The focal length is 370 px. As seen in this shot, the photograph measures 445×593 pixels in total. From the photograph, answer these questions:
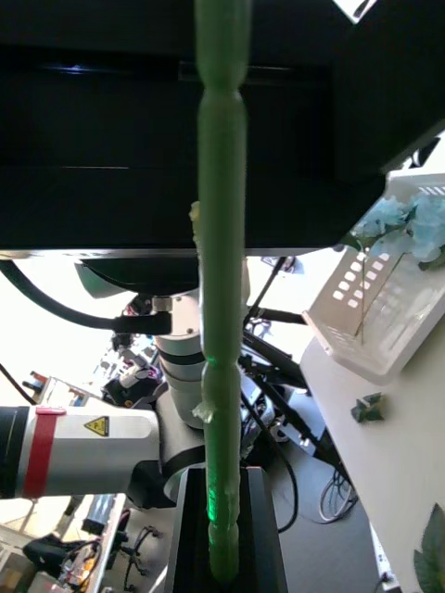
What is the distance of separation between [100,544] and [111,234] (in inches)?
121.90

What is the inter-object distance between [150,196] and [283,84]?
0.041 metres

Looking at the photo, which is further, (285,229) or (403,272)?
(403,272)

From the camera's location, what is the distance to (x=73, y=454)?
0.366 meters

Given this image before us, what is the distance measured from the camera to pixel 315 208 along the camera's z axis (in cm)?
8.9

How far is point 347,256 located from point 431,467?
0.459 metres

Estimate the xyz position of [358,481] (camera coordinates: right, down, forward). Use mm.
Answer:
(234, 307, 603)

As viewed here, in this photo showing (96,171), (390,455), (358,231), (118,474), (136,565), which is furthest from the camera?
(136,565)

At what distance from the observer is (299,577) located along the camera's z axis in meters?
1.682

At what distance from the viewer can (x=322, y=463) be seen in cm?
193.5

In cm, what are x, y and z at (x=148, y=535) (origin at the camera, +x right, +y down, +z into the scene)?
(-79.6, 274.2, 416.3)

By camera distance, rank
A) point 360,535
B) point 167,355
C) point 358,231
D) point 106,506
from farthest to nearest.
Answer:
point 106,506 > point 360,535 > point 358,231 > point 167,355

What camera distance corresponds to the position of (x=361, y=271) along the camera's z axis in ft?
2.684

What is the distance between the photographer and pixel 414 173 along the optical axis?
0.663 m

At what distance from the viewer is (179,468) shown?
37.0 centimetres

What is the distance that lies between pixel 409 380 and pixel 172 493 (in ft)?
1.430

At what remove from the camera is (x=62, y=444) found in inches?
14.37

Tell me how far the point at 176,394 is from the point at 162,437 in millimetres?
78

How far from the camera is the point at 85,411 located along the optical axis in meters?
0.398

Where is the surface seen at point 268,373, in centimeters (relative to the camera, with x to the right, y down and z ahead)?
(15.5, 23.4, 112.1)

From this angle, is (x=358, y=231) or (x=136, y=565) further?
(x=136, y=565)
